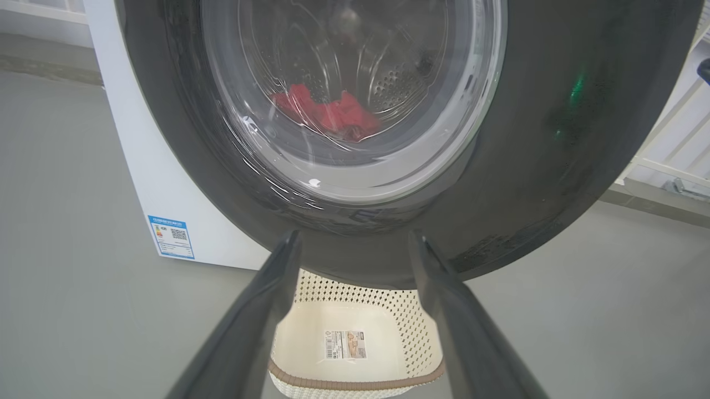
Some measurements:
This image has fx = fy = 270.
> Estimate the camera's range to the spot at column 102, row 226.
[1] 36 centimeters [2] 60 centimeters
2
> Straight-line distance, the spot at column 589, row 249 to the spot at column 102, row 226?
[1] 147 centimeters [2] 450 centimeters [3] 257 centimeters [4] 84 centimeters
1
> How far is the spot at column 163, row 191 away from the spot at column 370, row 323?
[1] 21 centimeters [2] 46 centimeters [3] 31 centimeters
2
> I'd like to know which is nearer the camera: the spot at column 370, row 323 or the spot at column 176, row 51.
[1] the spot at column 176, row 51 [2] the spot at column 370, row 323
1
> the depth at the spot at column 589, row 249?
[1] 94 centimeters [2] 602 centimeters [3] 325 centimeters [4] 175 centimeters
1
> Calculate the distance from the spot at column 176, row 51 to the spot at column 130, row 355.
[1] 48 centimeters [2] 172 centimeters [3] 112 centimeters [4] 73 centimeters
1
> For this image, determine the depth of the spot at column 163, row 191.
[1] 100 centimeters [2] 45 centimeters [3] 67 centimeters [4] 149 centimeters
2
